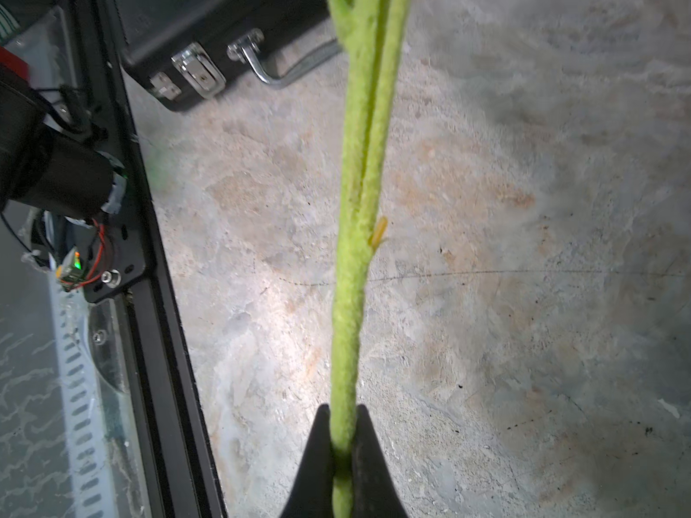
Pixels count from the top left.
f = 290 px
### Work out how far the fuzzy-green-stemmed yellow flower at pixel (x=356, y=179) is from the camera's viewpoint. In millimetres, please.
~69 mm

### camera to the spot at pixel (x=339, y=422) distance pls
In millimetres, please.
~76 mm

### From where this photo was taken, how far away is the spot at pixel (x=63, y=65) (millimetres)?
~332 mm

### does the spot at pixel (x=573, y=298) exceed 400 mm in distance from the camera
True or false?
false

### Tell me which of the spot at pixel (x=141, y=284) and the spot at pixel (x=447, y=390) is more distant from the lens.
the spot at pixel (x=141, y=284)

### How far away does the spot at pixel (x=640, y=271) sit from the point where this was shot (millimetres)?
~187 mm

